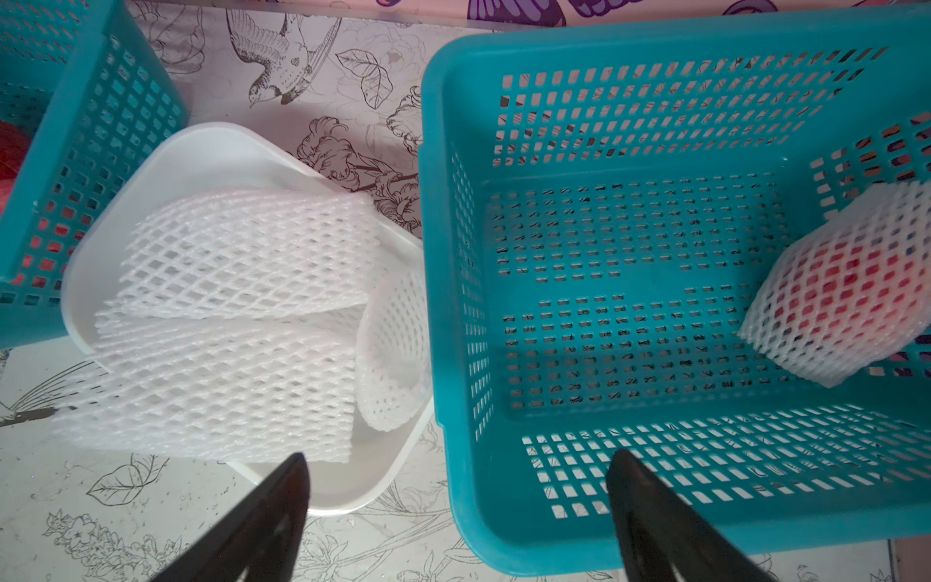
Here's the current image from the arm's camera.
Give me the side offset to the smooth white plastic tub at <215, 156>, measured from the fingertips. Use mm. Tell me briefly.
178 mm to the left to line up with the smooth white plastic tub at <215, 156>.
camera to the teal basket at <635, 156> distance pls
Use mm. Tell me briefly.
276 mm or so.
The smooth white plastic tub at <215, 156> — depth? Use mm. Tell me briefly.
Maybe 238 mm.
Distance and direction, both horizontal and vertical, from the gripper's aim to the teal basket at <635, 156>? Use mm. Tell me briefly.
The offset is 148 mm to the right and 55 mm up.
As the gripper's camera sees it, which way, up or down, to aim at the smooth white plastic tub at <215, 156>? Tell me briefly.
Up, in the camera frame.
